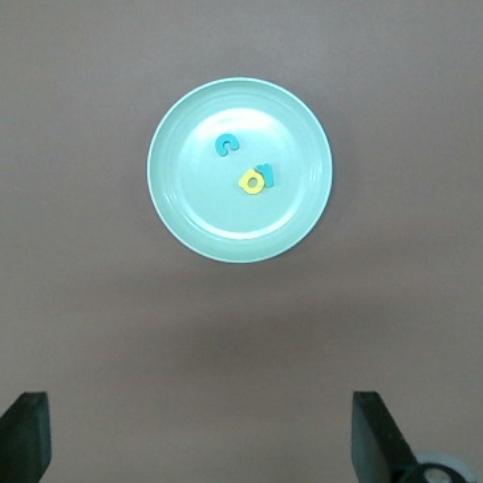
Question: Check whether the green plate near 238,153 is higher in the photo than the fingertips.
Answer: yes

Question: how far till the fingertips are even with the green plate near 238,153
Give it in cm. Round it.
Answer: 41 cm

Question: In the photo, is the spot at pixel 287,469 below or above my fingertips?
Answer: below

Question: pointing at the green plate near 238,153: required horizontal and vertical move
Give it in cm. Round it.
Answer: right 1 cm; up 9 cm

